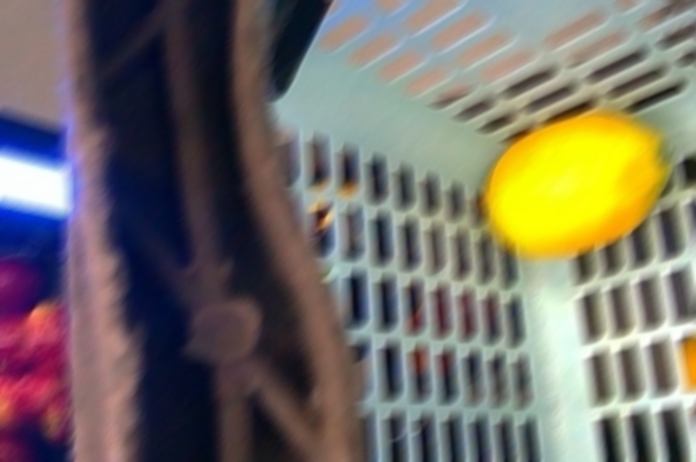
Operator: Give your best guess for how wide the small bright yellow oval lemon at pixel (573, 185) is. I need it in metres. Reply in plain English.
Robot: It's about 0.076 m across.
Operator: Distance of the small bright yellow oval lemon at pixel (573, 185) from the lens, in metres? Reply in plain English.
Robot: Depth: 0.326 m.
